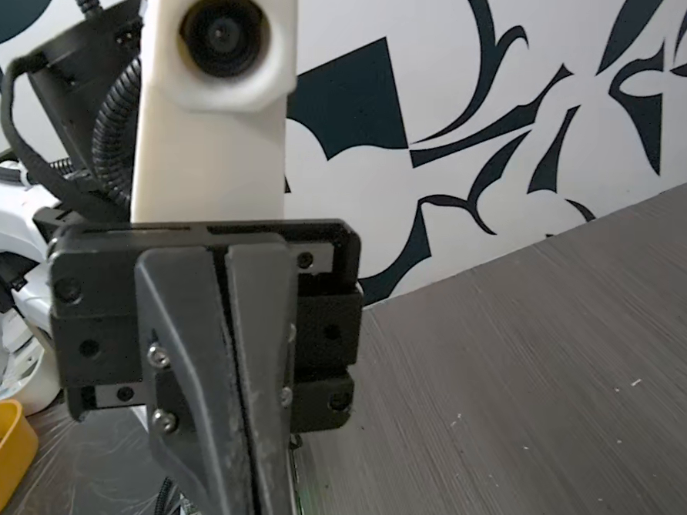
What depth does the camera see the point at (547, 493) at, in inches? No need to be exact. 18 in.
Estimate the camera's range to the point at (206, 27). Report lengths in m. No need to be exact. 0.12 m.
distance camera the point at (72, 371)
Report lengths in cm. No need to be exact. 15 cm.
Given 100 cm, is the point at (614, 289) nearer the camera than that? Yes.
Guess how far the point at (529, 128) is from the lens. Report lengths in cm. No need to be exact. 74 cm.
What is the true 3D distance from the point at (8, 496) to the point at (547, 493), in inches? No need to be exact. 24 in.
